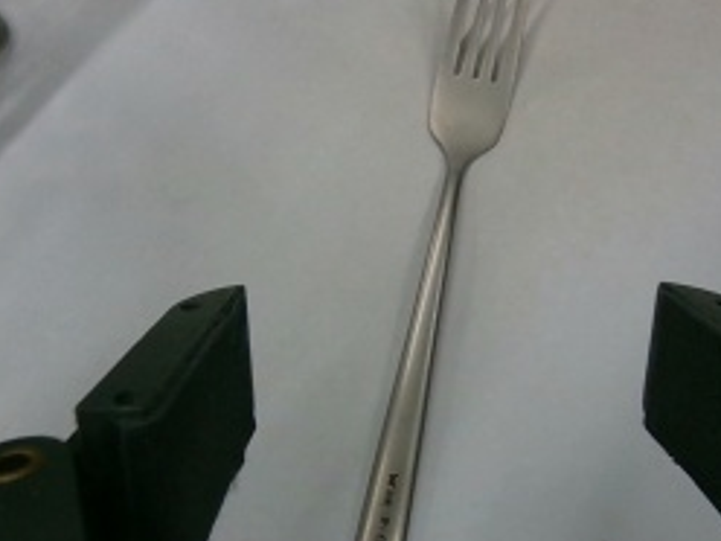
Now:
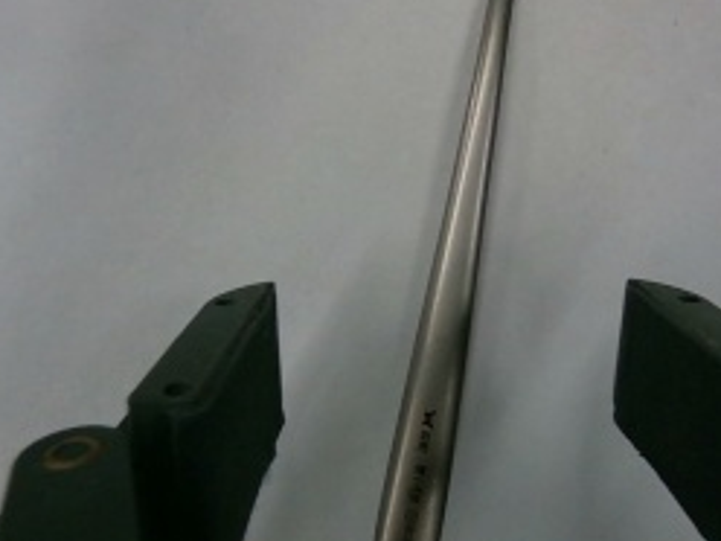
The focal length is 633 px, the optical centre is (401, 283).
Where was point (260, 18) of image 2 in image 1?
[285, 188]
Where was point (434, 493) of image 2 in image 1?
[396, 538]
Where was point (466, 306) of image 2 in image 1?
[423, 396]
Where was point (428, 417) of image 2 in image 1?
[393, 478]
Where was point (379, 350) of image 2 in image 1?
[356, 427]
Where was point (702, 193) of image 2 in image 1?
[594, 320]
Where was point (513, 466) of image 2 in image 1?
[456, 523]
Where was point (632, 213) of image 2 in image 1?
[544, 332]
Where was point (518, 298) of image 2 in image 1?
[462, 391]
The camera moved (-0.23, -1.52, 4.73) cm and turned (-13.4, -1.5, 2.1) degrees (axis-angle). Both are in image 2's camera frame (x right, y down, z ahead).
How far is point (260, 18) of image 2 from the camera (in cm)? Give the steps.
Same point in image 1: (285, 188)
Lens distortion: small
With the camera's turn undone = (285, 188) rotated by (13.4, 1.5, -2.1) degrees = (289, 33)
Parallax in x = 289 - 260 = 29 px
Pixels from centre = 289 - 401 = -112 px
Depth = (focal length × move right - pixels from centre × move ahead) / parallax = (633 × (-0.23) - (-112) × 4.73) / 29 = (-145.59 - (-529.76)) / 29 = 384.17 / 29 = 13.2 cm
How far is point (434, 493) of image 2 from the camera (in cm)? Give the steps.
Same point in image 1: (396, 538)
Lens distortion: small
With the camera's turn undone = (396, 538) rotated by (13.4, 1.5, -2.1) degrees = (419, 378)
Parallax in y = 378 - 493 = -115 px
Pixels from centre = 378 - 283 = 95 px
Depth = (focal length × move down - pixels from centre × move ahead) / parallax = (633 × (-1.52) - 95 × 4.73) / (-115) = (-962.16 - 449.35) / (-115) = -1411.51 / (-115) = 12.3 cm
